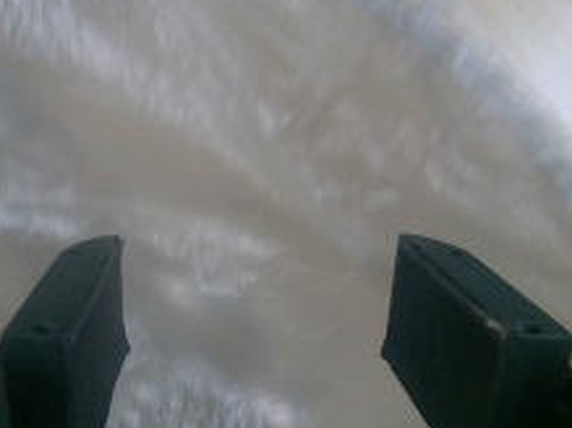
[request] closer one? the surface at <223, 204> / the surface at <411, 343>
Answer in a sentence.
[reply] It looks like the surface at <411, 343> is nearer.
[request] Which one is closer to the lens, the surface at <147, 390> or the surface at <61, 58>, in this image? Answer in a sentence.
[reply] The surface at <147, 390> is in front.
[request] Find the distance between the surface at <335, 69> and the camera. Give it in m. No need to be exact. Tell me briefly.
[reply] About 0.29 m from the camera.
